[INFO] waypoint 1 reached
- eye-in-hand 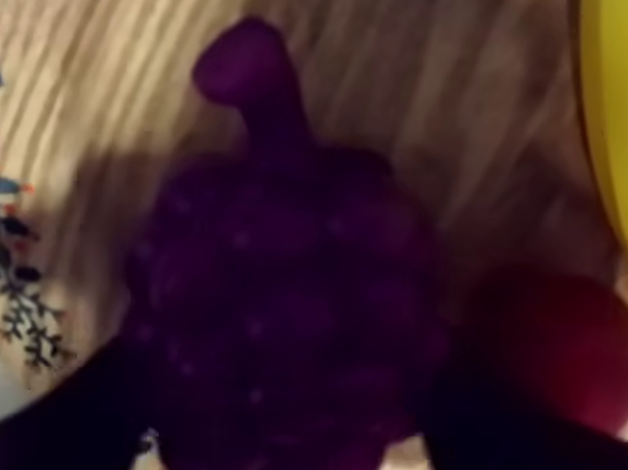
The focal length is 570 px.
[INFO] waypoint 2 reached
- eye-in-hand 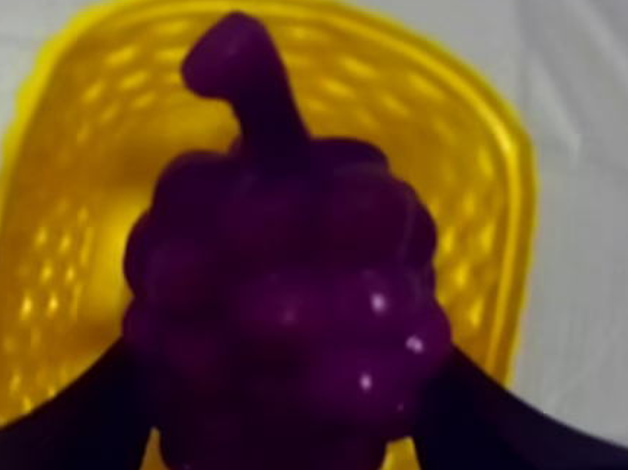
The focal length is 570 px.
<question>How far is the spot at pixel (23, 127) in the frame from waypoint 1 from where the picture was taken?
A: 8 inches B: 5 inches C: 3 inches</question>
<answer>B</answer>
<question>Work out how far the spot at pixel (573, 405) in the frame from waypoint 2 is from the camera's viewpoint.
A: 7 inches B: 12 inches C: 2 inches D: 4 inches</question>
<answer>B</answer>
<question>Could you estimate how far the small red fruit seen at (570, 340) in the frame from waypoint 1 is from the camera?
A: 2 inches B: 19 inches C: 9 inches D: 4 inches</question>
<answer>D</answer>
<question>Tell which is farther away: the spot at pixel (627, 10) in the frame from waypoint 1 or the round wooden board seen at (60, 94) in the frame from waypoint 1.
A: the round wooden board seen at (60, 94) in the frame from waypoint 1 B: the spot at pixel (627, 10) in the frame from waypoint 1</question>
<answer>A</answer>
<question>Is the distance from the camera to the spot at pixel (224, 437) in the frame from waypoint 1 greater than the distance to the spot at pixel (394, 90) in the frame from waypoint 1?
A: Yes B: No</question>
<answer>B</answer>
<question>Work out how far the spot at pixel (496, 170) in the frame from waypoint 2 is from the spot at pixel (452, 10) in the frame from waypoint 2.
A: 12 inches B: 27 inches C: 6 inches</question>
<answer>C</answer>
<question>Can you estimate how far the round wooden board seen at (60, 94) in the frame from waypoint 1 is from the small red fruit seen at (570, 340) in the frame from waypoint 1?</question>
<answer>5 inches</answer>
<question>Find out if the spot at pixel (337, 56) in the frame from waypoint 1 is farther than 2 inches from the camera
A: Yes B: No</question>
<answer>A</answer>
